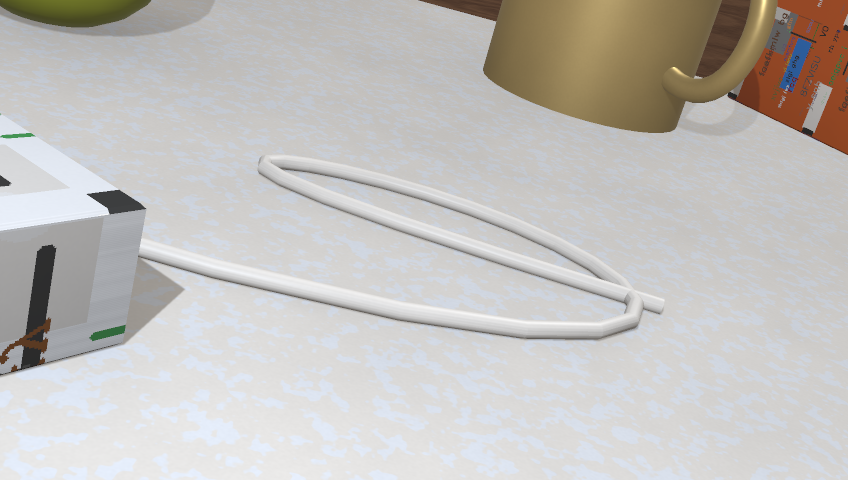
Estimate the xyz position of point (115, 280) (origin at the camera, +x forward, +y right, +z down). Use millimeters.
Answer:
(188, -53, 7)

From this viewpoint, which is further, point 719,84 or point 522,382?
point 719,84

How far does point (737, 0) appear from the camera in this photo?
341.4 centimetres

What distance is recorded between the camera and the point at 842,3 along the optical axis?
532 mm

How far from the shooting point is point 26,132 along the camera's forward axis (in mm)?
202

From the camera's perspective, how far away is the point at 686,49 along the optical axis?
45.3 cm

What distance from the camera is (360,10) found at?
1.796 ft

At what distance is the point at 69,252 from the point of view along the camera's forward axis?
177mm

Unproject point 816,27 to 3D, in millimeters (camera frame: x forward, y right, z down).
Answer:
(544, 195, -106)

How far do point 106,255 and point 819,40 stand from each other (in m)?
0.45

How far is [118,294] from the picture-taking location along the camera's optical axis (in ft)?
0.62

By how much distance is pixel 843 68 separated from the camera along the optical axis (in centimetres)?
53.1

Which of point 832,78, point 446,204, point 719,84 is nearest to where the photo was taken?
point 446,204

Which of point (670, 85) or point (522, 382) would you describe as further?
point (670, 85)

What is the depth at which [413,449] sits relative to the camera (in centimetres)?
19.0

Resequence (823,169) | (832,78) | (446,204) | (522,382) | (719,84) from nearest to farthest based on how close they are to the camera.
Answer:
(522,382), (446,204), (719,84), (823,169), (832,78)

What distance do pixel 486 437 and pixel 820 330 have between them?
137 mm

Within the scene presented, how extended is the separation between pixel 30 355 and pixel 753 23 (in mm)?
321

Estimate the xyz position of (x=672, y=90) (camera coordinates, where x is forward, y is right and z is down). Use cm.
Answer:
(44.9, 10.2, -6.1)

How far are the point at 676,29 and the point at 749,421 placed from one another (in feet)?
0.81

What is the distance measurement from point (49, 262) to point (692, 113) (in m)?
0.40

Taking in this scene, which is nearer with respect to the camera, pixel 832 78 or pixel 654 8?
pixel 654 8

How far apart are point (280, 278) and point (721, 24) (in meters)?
3.41
